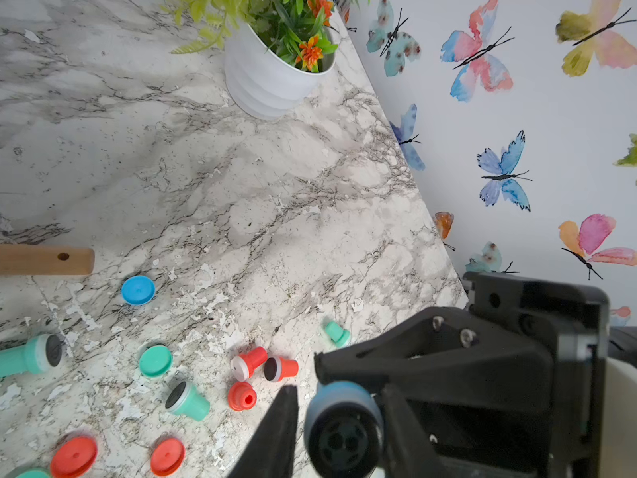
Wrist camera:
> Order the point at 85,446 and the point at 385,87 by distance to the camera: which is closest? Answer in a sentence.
Looking at the point at 85,446 and the point at 385,87, the camera sits closer to the point at 85,446.
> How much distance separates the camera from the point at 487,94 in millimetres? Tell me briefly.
The depth of the point at 487,94 is 496 mm.
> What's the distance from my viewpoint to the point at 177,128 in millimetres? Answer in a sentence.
The estimated depth of the point at 177,128 from the camera is 336 mm.
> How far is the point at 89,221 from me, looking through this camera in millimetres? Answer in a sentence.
By my estimate, the point at 89,221 is 269 mm from the camera.
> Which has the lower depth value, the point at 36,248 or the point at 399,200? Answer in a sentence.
In the depth comparison of the point at 36,248 and the point at 399,200, the closer one is the point at 36,248.
